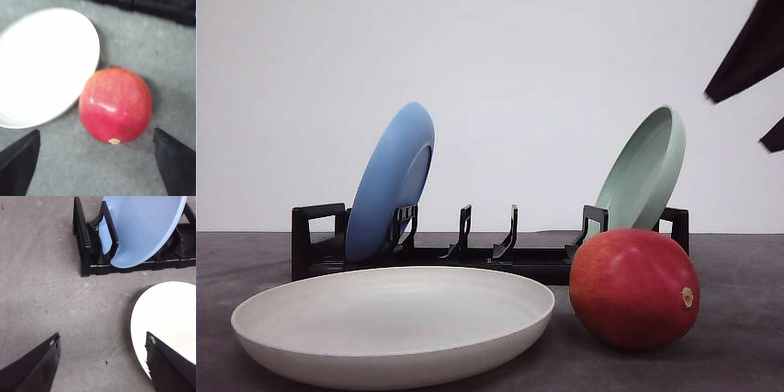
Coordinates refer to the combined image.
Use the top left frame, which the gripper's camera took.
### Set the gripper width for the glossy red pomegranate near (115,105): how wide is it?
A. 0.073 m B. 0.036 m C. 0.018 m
A

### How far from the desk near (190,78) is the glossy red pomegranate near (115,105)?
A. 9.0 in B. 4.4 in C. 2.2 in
B

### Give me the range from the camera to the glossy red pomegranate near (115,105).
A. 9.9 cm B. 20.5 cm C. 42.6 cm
B

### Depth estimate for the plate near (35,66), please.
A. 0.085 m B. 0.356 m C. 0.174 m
B

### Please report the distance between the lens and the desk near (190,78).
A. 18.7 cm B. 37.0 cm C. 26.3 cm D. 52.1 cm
C

